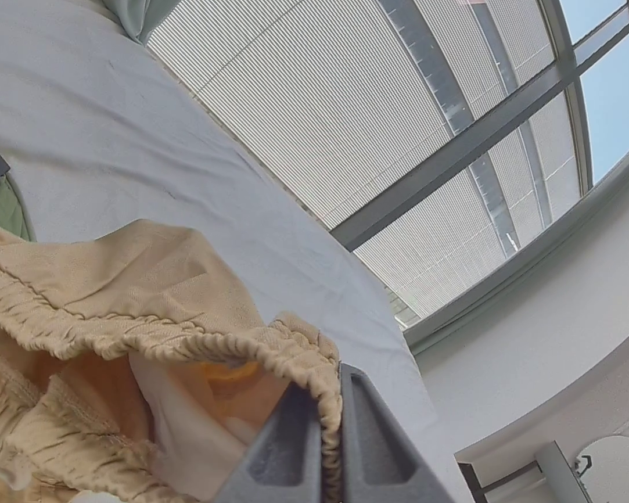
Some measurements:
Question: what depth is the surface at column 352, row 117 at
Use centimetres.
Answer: 125.0

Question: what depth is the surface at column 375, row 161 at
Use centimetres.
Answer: 141.9

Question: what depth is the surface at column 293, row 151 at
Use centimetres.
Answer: 130.0

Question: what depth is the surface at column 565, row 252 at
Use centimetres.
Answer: 171.9

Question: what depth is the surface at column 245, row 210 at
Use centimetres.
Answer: 81.2

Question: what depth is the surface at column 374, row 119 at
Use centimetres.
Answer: 127.3

